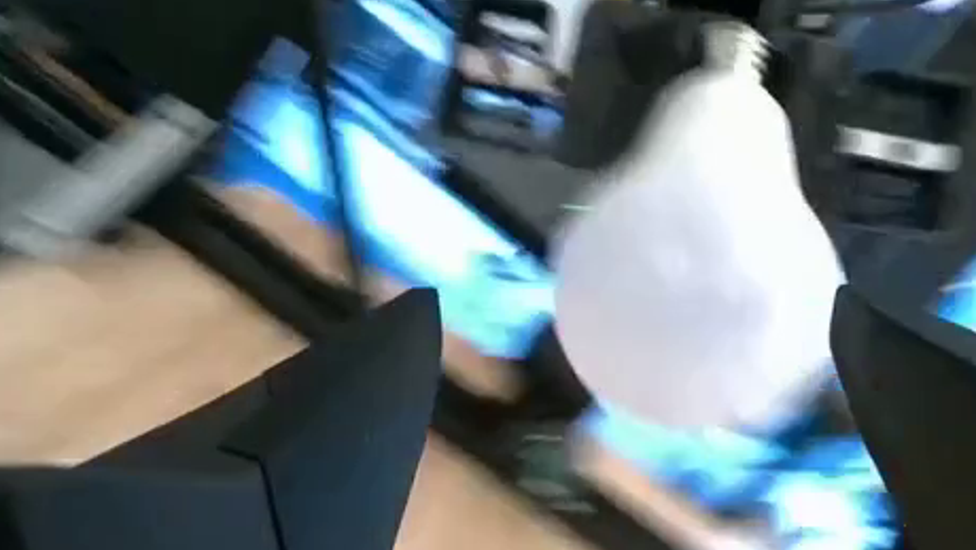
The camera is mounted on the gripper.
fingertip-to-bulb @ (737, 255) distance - 24 millimeters.
